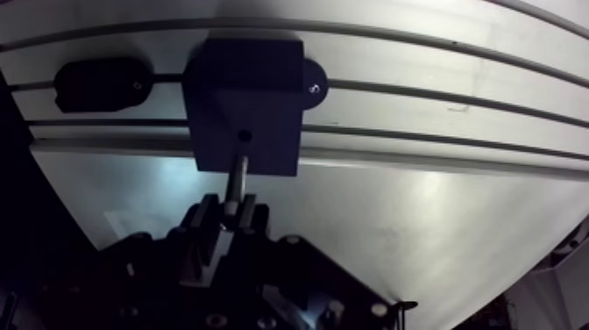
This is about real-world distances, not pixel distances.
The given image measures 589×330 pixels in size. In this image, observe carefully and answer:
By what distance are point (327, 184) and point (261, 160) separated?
0.13 m

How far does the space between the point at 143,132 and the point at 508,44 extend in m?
0.35

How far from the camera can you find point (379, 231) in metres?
0.41

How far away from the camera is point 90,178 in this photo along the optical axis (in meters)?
0.35

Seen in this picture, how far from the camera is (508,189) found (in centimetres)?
34.3

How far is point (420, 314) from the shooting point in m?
0.66

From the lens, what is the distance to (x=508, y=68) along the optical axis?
24.0cm

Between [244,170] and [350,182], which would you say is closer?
[244,170]

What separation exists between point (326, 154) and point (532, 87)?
21.7cm

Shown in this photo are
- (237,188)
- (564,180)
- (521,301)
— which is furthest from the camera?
(521,301)

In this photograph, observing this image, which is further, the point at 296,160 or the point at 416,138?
the point at 416,138

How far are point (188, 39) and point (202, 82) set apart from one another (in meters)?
0.07

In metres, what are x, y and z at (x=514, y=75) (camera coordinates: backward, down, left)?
(-0.244, -0.088, -0.201)

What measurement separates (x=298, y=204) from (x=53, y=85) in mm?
286

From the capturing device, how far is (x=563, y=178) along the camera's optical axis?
1.071ft

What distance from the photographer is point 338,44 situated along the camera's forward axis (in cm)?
23.9

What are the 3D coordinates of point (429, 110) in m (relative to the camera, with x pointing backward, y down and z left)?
(-0.281, -0.058, -0.125)

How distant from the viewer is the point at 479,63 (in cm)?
24.0

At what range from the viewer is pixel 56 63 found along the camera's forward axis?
24.4cm

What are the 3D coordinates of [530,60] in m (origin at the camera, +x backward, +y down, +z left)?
(-0.239, -0.105, -0.222)

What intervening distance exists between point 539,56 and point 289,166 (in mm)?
243

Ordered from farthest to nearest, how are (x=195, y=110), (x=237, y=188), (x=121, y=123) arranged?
(x=121, y=123) → (x=195, y=110) → (x=237, y=188)

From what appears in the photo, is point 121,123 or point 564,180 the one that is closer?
point 121,123
